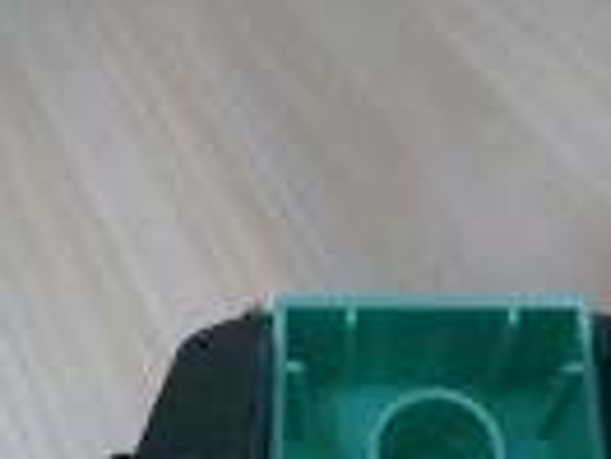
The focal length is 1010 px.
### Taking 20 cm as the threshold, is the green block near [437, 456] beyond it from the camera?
No.

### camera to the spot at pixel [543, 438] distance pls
~10.0 cm.

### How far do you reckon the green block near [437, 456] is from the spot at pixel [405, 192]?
~9.8 cm.

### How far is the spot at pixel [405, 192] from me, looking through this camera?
~19.0 cm.

